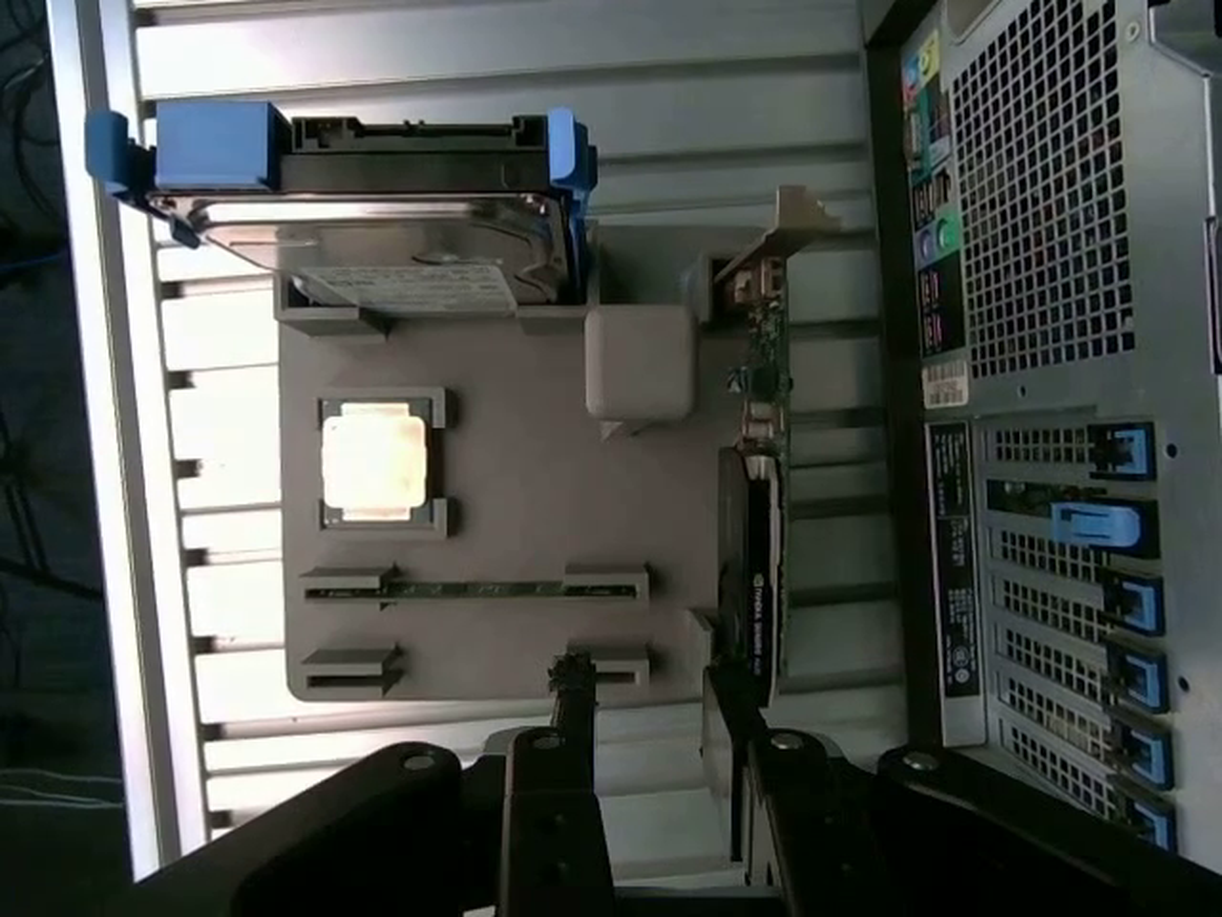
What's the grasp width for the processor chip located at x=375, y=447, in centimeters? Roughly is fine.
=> about 4 cm
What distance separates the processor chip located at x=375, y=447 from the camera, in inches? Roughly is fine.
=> about 12 in
